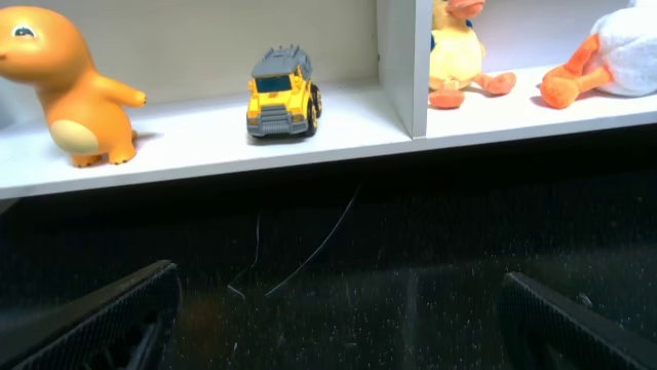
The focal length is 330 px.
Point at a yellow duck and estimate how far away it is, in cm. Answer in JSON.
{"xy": [458, 51], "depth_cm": 33.1}
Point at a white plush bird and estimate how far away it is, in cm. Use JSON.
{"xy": [621, 51], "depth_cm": 28.4}
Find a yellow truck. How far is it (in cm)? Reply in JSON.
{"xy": [282, 95], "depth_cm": 31.2}
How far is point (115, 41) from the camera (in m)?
0.422
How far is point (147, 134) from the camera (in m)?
0.380
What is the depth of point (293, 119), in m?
0.303
